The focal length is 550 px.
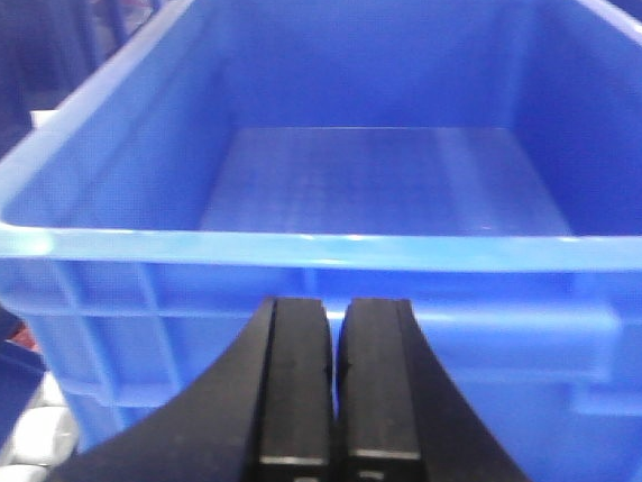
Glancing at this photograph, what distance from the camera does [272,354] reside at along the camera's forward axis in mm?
101

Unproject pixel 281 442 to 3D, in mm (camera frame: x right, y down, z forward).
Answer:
(-6, 28, 80)

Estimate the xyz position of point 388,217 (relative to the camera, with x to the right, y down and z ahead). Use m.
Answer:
(0.056, -0.019, 0.455)

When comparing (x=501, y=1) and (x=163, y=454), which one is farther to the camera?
(x=501, y=1)

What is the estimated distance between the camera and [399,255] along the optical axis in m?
0.17

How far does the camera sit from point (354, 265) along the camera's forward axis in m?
0.17

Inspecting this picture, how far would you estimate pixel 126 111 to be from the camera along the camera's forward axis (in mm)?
291

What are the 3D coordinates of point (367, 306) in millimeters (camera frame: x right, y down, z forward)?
(10, 14, 117)

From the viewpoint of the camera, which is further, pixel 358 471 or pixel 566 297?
pixel 566 297

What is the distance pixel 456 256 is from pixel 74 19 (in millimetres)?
518

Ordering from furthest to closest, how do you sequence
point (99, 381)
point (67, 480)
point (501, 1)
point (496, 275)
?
point (501, 1) → point (99, 381) → point (496, 275) → point (67, 480)

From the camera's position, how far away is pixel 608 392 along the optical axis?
0.22 meters

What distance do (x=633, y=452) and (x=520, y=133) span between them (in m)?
0.35

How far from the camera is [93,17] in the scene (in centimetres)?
57.5

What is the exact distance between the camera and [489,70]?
1.750ft

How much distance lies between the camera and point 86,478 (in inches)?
2.39

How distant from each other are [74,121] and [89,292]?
0.09 metres

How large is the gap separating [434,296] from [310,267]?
0.140 ft

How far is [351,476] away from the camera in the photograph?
7.8cm

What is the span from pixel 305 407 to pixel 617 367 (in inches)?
6.42

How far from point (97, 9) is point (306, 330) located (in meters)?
0.60

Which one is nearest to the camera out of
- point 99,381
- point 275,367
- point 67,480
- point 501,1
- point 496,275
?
point 67,480

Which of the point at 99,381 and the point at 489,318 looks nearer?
the point at 489,318
